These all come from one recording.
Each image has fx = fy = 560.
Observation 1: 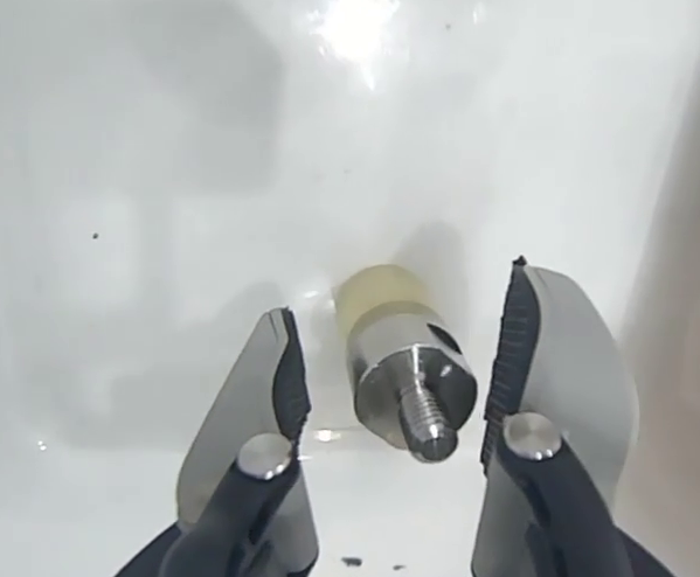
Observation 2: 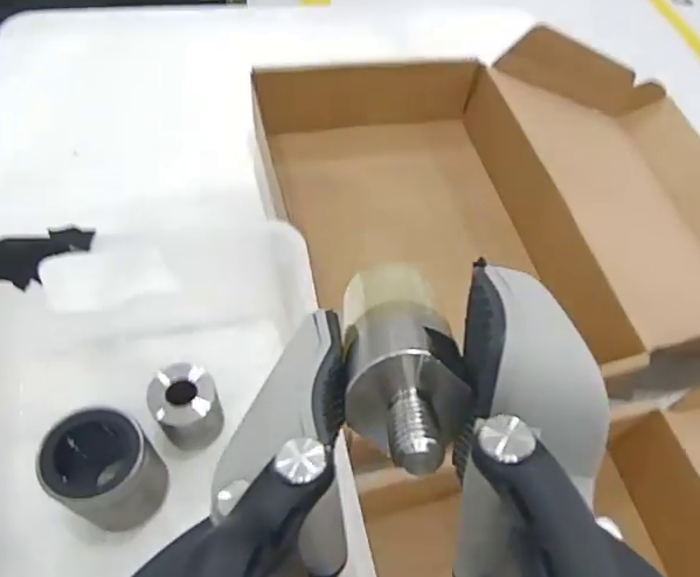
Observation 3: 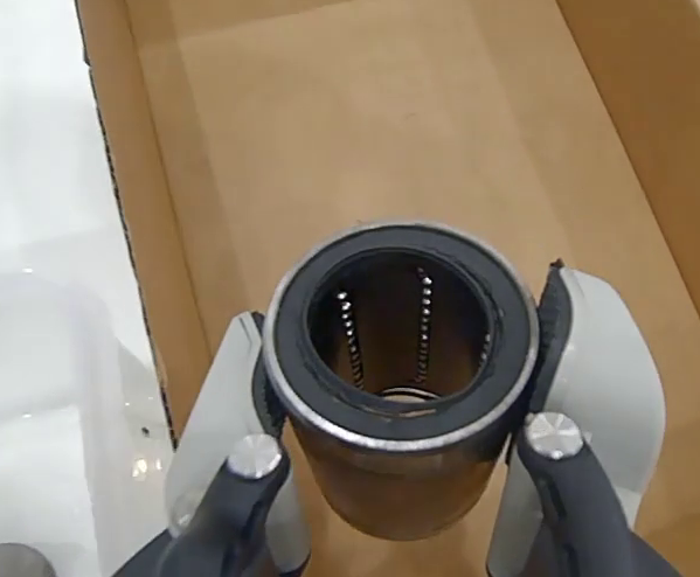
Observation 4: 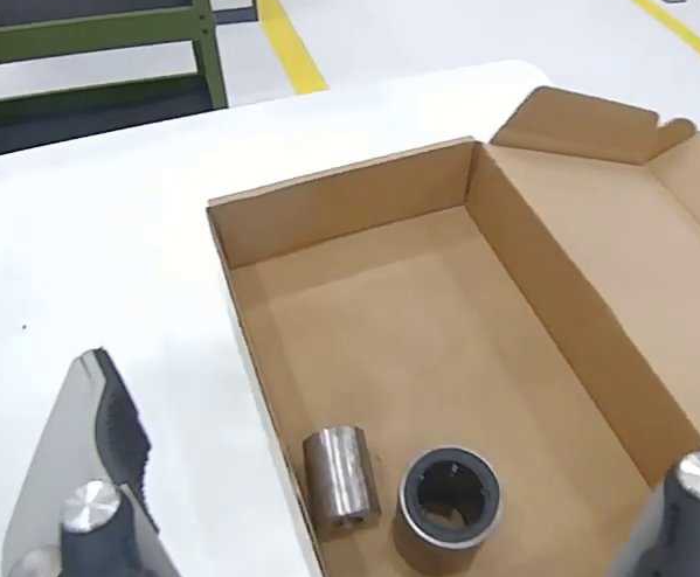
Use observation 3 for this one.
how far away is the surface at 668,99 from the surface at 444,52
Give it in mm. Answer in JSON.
{"answer_mm": 103}
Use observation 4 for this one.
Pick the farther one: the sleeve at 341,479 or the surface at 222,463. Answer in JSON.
{"answer": "surface at 222,463"}
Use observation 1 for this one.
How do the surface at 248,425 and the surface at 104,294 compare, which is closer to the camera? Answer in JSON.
{"answer": "surface at 248,425"}
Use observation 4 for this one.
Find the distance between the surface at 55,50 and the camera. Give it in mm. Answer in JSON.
{"answer_mm": 983}
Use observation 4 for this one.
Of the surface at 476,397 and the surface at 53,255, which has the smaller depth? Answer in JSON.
{"answer": "surface at 476,397"}
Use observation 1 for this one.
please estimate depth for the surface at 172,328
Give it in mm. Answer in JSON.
{"answer_mm": 148}
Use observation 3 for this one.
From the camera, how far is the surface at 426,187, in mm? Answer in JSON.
{"answer_mm": 241}
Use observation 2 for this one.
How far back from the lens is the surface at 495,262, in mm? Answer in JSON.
{"answer_mm": 465}
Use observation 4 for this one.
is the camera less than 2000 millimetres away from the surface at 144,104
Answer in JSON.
{"answer": true}
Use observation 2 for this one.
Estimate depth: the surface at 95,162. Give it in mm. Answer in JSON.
{"answer_mm": 494}
